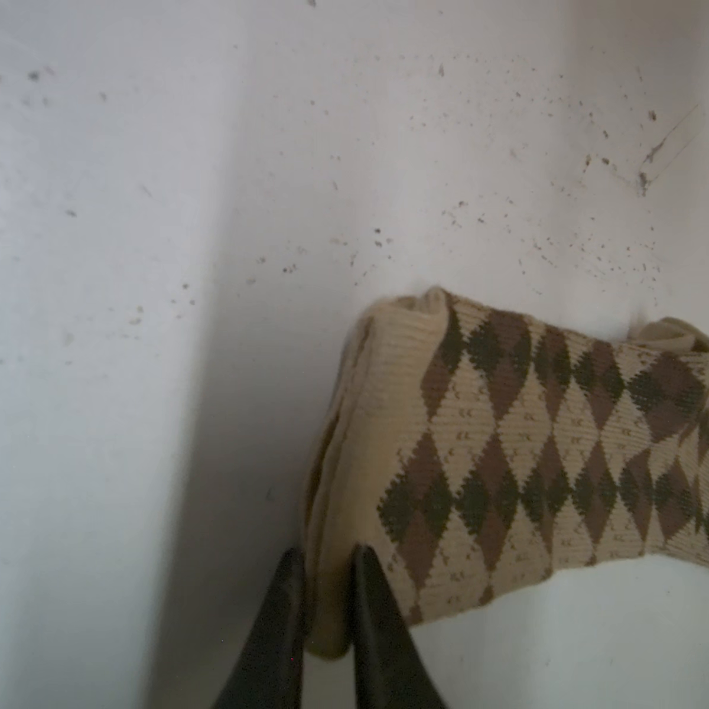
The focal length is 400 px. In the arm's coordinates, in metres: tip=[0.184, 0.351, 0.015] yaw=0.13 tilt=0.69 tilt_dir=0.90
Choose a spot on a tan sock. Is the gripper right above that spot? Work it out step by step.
Tan sock: at (545, 453)
Where the gripper would land: (322, 572)
Error right in the image ~ 0.084 m
Error up in the image ~ 0.016 m
Image right, in the arm's axes = (cos(yaw), sin(yaw)) = (cos(0.13), sin(0.13)) = (0.992, 0.130)
Image up, in the arm's axes = (-sin(yaw), cos(yaw)) = (-0.130, 0.992)
Move = error right * image right + error up * image up = 0.084 * (0.992, 0.130) + 0.016 * (-0.130, 0.992) = (0.081, 0.027) m
New position = tip + move = (0.184, 0.351) + (0.081, 0.027) = (0.265, 0.378) m
Distance to move = sqrt(0.081**2 + 0.027**2) = 0.085 m
Lined up (within 0.02 m)? 0.085 >= 0.02, so no
